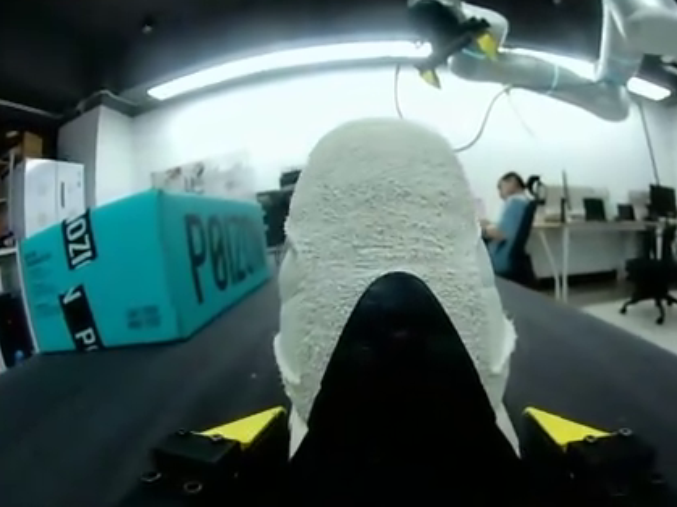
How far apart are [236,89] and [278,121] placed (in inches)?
26.10

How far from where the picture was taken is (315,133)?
318.1cm

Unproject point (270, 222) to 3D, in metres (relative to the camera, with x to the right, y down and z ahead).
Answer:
(-0.584, -0.274, 2.881)

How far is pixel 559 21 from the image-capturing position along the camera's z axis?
243.5 centimetres

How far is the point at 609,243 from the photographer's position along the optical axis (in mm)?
2983

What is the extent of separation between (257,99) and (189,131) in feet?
2.658

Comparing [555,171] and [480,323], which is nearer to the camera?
[480,323]

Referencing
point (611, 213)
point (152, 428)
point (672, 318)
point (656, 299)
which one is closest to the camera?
point (152, 428)

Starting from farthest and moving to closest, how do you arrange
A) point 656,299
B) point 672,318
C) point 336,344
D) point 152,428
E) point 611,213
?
point 611,213, point 656,299, point 672,318, point 152,428, point 336,344

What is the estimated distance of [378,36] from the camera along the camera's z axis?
2635 mm

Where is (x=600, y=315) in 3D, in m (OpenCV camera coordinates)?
(2.069, 0.454, 2.104)

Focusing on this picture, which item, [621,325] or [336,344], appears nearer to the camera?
[336,344]

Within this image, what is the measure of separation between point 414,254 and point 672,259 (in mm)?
3154

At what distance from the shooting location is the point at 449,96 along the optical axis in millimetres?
3068

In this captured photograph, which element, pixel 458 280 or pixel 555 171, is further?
pixel 555 171

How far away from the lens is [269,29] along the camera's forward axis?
8.818ft

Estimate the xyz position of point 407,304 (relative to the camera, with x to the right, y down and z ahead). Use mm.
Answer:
(16, 12, 77)

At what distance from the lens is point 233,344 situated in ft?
0.972

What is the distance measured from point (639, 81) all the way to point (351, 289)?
15.089 ft

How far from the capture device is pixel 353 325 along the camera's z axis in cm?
7.9

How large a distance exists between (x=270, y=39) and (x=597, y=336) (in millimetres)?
3388

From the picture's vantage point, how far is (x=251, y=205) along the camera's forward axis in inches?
24.48

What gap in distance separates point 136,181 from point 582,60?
16.275 ft
